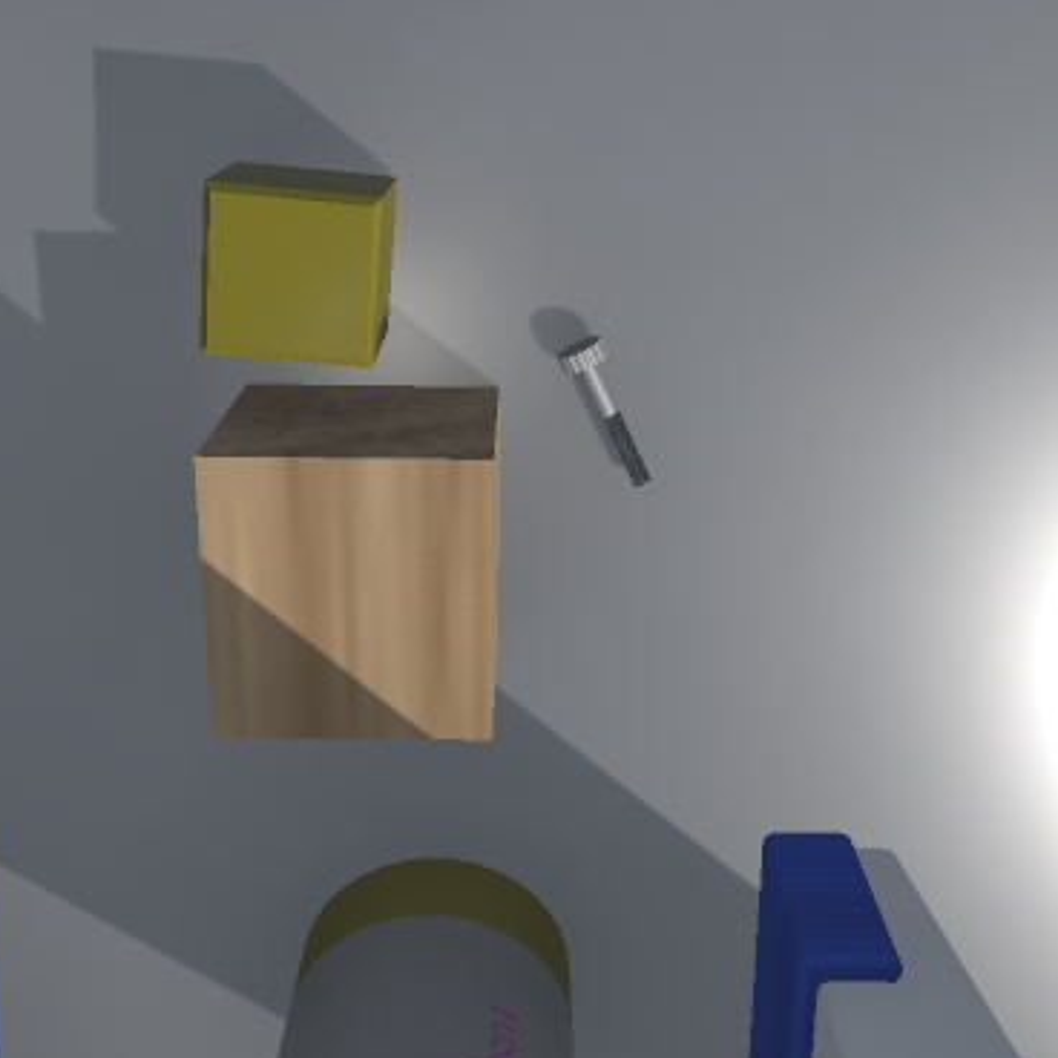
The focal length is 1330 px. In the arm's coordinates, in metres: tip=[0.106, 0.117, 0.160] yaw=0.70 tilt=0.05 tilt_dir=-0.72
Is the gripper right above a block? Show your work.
Block: at (352, 562)
Where the gripper would land: (444, 539)
Error right in the picture ≈ -0.012 m
Error up in the picture ≈ -0.003 m
Picture right, in the arm's axes = (cos(yaw), sin(yaw)) = (cos(0.70), sin(0.70)) = (0.765, 0.644)
Picture up, in the arm's axes = (-sin(yaw), cos(yaw)) = (-0.644, 0.765)
Move = error right * picture right + error up * picture up = -0.012 * (0.765, 0.644) + (-0.003) * (-0.644, 0.765) = (-0.007, -0.010) m
Target = tip + move = (0.106, 0.117) + (-0.007, -0.010) = (0.099, 0.107) m
Length of the move = sqrt((-0.007)^2 + (-0.010)^2) = 0.012 m
Lined up (within 0.02 m)? 0.012 < 0.02, so yes
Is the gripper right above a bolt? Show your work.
Bolt: at (605, 403)
Where the gripper would land: (444, 539)
Error right in the picture ≈ 0.022 m
Error up in the picture ≈ 0.011 m
Picture right, in the arm's axes = (cos(yaw), sin(yaw)) = (cos(0.70), sin(0.70)) = (0.765, 0.644)
Picture up, in the arm's axes = (-sin(yaw), cos(yaw)) = (-0.644, 0.765)
Move = error right * picture right + error up * picture up = 0.022 * (0.765, 0.644) + 0.011 * (-0.644, 0.765) = (0.010, 0.023) m
Target = tip + move = (0.106, 0.117) + (0.010, 0.023) = (0.116, 0.140) m
Length of the move = sqrt(0.010^2 + 0.023^2) = 0.025 m
Lined up (within 0.02 m)? 0.025 >= 0.02, so no
